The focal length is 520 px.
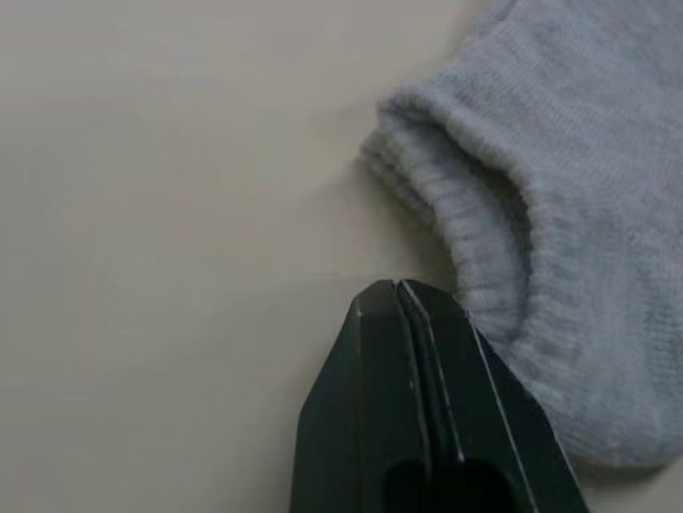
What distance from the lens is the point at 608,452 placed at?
0.08m

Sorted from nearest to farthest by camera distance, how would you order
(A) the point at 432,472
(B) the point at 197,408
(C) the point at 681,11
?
(A) the point at 432,472
(B) the point at 197,408
(C) the point at 681,11

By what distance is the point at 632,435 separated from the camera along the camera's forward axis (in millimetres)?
83

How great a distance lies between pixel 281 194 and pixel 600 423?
6.9cm

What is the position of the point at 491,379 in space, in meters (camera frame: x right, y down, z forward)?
(0.019, 0.016, 0.067)

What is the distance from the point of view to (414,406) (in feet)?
0.20

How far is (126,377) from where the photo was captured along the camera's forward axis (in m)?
0.09

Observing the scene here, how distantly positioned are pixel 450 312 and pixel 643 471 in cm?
4.4

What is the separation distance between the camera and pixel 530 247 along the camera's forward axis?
0.299 feet

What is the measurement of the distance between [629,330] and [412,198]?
0.04 meters

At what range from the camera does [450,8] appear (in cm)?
13.8

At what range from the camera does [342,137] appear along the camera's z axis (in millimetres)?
110

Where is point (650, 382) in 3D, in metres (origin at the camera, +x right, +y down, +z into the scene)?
(0.052, 0.021, 0.087)

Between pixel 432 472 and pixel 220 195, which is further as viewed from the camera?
pixel 220 195

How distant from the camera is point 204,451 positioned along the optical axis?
82mm

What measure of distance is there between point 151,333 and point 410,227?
5.0cm

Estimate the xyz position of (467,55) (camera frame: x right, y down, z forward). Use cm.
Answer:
(2.6, -4.2, 10.8)

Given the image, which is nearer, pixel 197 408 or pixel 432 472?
pixel 432 472

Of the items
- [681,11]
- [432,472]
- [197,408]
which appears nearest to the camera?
[432,472]

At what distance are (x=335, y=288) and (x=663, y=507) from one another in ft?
0.22

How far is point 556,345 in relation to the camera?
83mm

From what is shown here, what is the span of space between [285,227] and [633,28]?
106 mm
